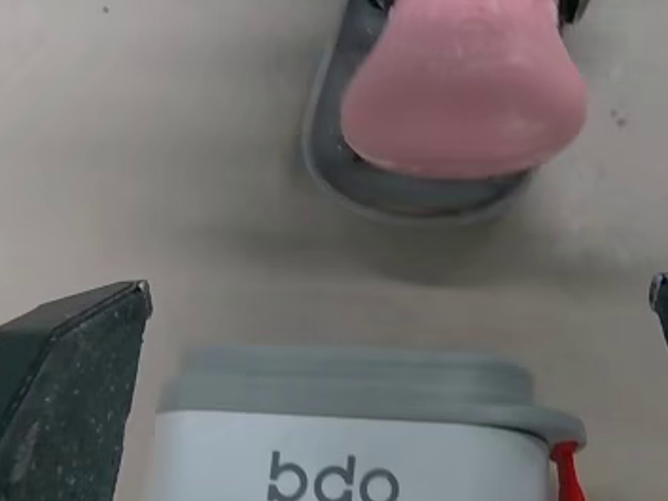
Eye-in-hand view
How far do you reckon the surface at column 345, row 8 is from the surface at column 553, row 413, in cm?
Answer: Around 11.8 cm.
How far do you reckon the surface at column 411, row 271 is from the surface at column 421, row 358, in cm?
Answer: Around 4.6 cm.
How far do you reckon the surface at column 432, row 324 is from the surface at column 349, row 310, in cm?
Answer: Around 1.8 cm.
